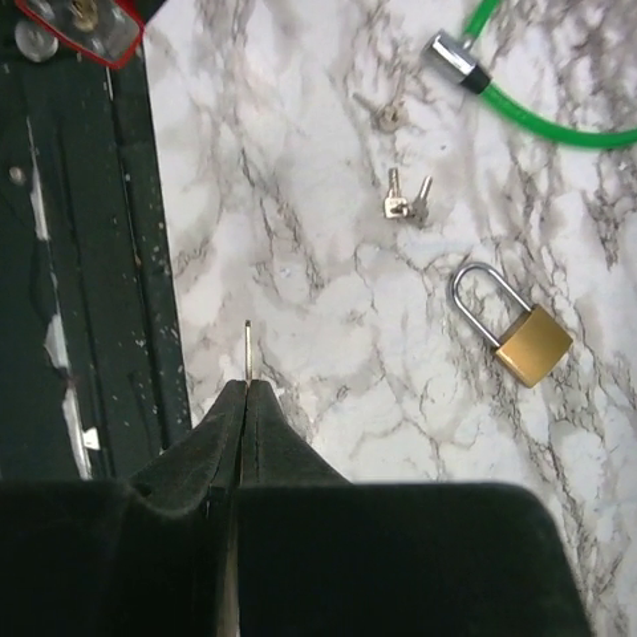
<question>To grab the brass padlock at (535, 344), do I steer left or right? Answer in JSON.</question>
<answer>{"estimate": "right"}</answer>
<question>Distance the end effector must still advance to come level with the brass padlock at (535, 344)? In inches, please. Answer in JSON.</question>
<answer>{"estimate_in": 7}</answer>
